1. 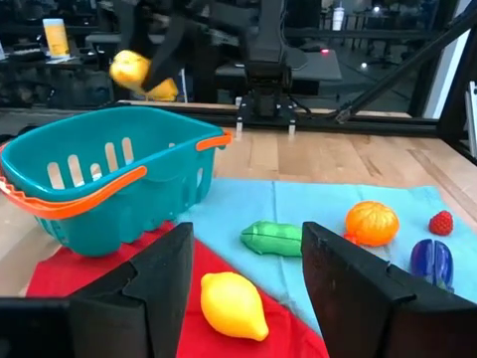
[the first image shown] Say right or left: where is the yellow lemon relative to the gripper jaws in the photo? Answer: left
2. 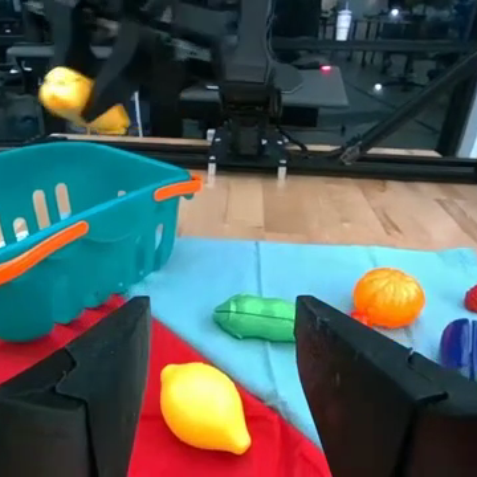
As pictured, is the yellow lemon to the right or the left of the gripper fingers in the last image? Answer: left
